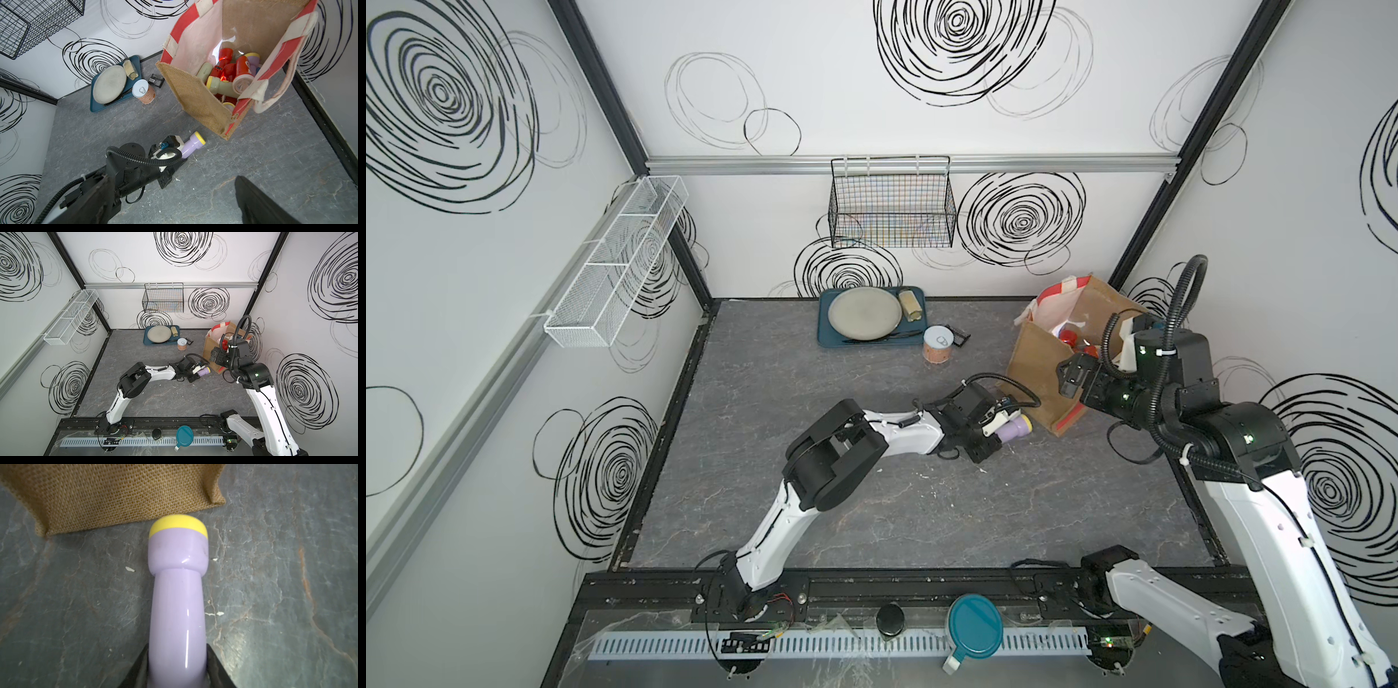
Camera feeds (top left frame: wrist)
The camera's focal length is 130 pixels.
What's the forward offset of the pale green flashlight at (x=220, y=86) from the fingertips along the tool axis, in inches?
about 10.6 inches
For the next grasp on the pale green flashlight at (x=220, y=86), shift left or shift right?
right
